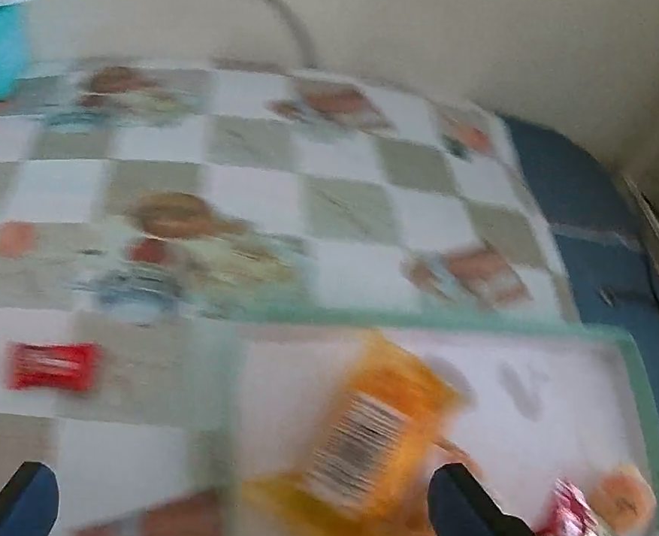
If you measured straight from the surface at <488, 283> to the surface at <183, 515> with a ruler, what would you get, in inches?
9.7 inches
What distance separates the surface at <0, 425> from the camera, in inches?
6.8 inches
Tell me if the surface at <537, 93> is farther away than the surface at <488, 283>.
Yes
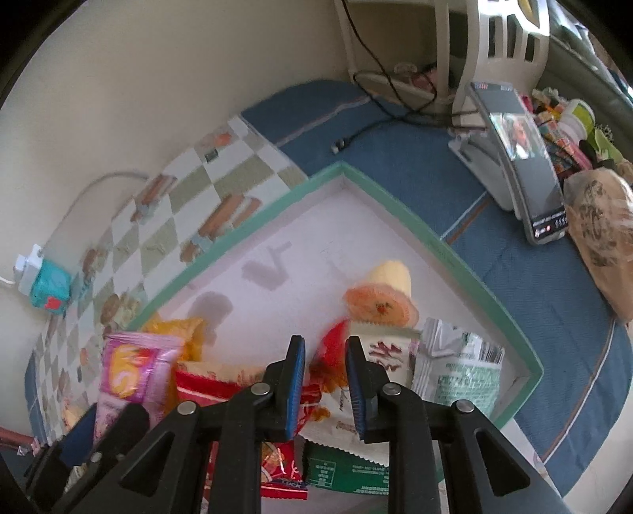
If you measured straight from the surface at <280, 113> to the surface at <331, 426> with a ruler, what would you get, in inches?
15.4 inches
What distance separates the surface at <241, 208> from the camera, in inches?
9.3 inches
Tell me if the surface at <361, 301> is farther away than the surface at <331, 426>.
Yes
